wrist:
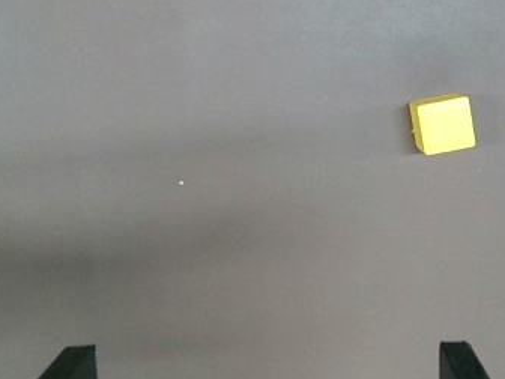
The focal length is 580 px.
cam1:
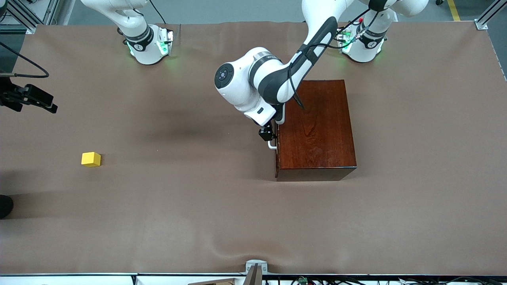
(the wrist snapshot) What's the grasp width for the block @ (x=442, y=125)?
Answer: about 57 mm
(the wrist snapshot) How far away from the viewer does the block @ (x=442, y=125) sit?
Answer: about 545 mm
